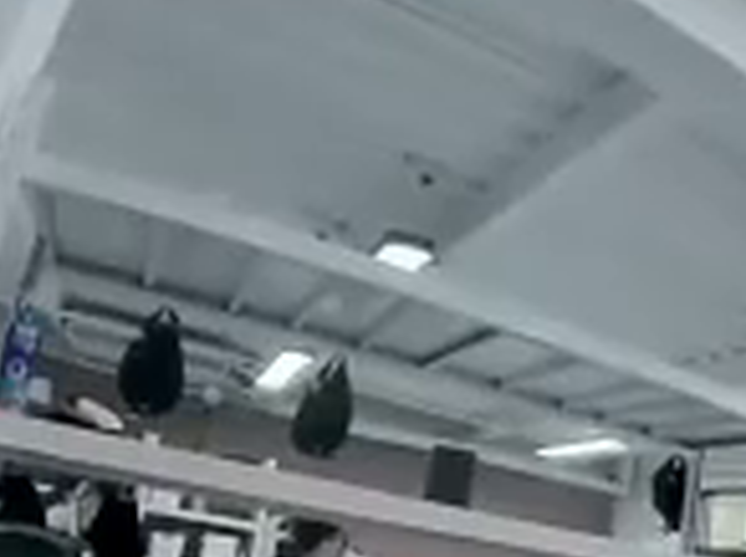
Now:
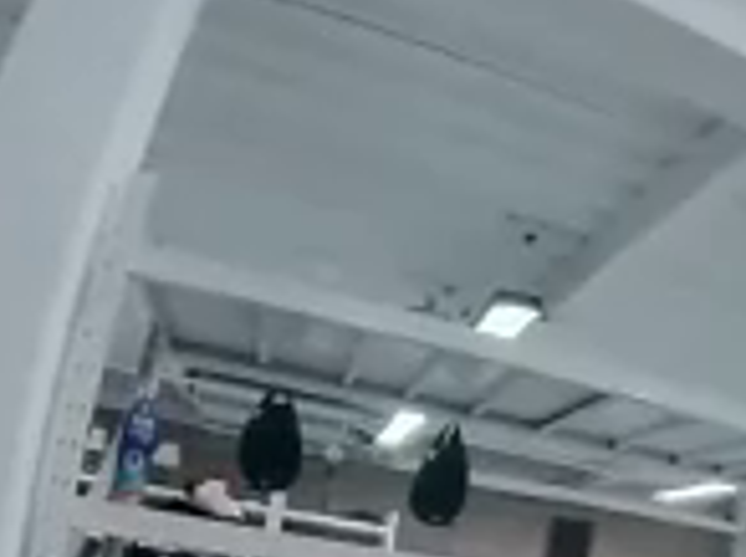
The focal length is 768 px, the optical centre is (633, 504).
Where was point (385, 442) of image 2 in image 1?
[266, 385]
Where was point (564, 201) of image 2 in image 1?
[463, 146]
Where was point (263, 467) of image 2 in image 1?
[143, 390]
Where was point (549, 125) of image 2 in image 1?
[454, 67]
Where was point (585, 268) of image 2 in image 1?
[479, 213]
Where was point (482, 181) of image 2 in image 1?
[383, 119]
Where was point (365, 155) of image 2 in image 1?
[265, 85]
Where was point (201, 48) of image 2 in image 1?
out of view
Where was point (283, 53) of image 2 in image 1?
out of view
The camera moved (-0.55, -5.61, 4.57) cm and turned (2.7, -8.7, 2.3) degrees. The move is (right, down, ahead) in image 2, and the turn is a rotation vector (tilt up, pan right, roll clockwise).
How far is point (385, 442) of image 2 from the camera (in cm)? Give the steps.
In image 1: (266, 385)
Lens distortion: too large to triangulate
Estimated depth ≈ 559.2 cm
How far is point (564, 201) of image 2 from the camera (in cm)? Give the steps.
In image 1: (463, 146)
Lens distortion: too large to triangulate
Estimated depth ≈ 281.4 cm
